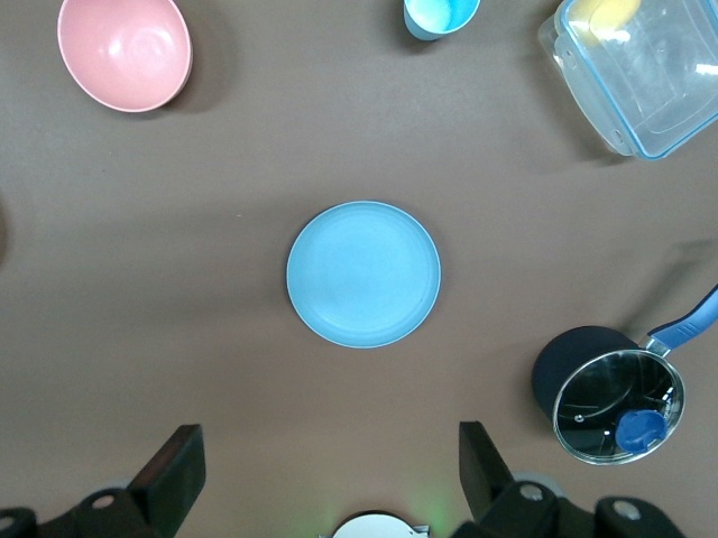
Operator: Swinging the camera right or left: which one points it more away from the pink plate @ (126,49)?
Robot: right
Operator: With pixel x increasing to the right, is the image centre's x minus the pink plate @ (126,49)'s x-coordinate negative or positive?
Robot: positive
